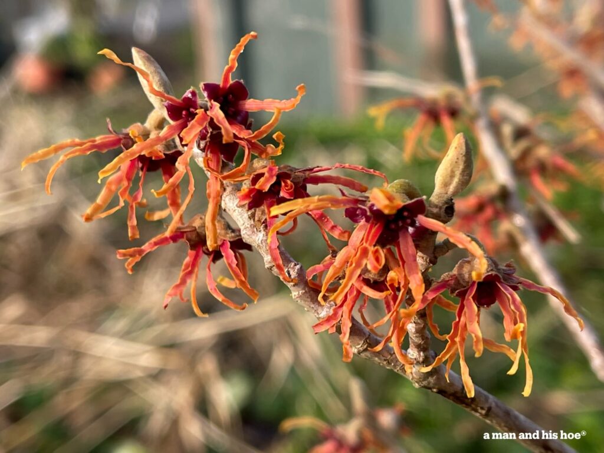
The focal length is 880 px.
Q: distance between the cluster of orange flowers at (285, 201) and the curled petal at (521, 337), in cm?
5.2 cm.
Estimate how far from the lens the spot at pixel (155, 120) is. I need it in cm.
18.6 cm.
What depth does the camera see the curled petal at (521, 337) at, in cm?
16.1 cm.
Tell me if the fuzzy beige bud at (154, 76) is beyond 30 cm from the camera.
No.
